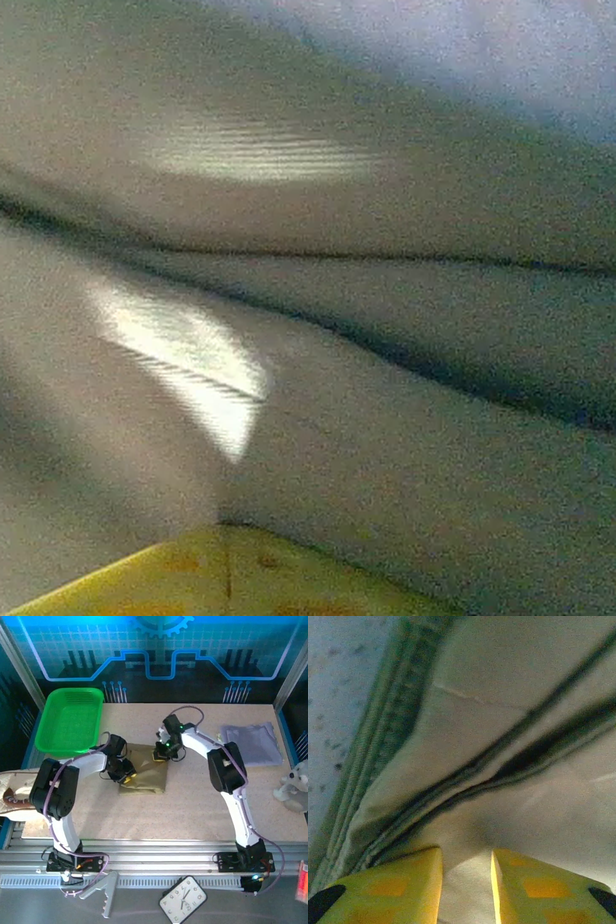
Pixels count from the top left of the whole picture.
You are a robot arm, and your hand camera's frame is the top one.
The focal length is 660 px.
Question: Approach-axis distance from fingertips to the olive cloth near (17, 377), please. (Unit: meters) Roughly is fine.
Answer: 0.03 meters

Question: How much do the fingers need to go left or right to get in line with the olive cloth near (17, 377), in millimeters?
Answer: 37 millimeters left

